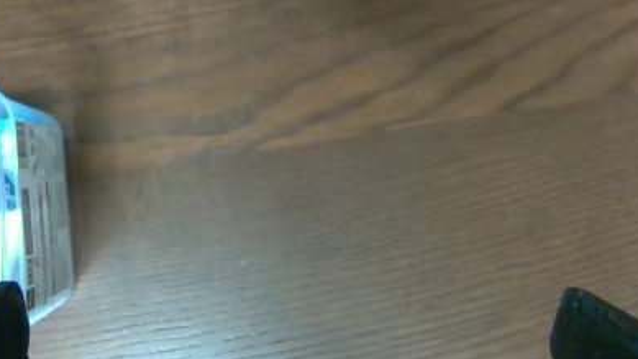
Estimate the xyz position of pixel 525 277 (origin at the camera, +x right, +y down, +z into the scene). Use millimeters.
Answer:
(117, 55, 315)

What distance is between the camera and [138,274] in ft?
1.00

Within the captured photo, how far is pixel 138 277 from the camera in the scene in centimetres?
30.4

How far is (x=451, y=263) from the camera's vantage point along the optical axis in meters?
0.31

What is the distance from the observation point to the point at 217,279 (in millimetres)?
306

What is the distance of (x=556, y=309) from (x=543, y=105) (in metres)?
0.12

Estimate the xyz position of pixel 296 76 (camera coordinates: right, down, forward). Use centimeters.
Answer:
(-1.4, -6.1, 30.8)

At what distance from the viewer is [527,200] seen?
315mm

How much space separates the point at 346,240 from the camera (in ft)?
1.02

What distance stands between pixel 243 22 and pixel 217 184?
9.7 cm

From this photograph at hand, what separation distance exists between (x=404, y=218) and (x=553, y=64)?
12.7 centimetres

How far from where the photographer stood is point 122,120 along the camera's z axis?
0.30 m

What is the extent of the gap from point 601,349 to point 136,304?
10.48 inches

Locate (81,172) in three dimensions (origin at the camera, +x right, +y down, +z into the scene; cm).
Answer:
(-13.8, -0.4, 30.2)

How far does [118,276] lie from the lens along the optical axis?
303 mm

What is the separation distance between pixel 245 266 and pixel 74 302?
99 mm

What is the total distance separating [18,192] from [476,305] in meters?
0.25

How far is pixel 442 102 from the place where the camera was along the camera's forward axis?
312 mm
